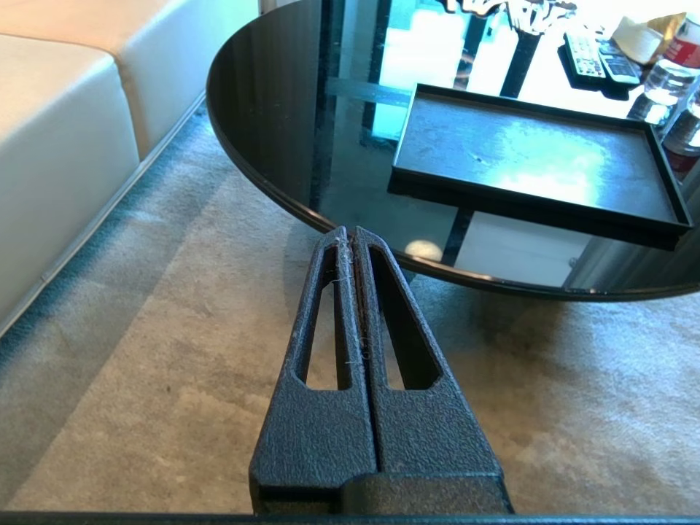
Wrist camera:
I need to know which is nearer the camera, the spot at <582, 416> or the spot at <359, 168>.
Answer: the spot at <359, 168>
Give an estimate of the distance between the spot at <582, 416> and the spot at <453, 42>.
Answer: about 744 millimetres
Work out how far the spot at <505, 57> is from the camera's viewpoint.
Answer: about 924 millimetres
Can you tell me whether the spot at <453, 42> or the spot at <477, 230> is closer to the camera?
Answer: the spot at <477, 230>
